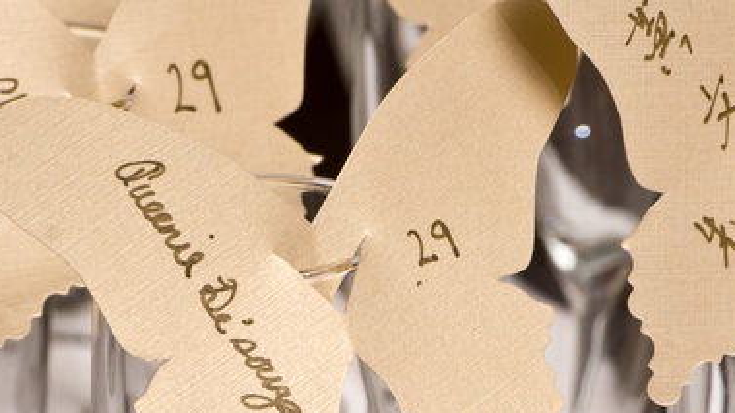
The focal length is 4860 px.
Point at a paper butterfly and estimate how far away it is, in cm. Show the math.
Pixel: (256, 293)
Edge pixels: (90, 284), (530, 241)
Size in the image = √((530 − 90)² + (284 − 241)²) = 442 px
True size ≈ 6.8 cm
Distance = focal length × true size ÷ size in the image = 4860 × 6.8 ÷ 442 = 74.8 cm
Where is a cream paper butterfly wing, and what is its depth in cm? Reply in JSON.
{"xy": [701, 138], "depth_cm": 76.5}
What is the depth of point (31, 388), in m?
0.839
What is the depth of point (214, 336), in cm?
73.6
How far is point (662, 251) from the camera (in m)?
0.761
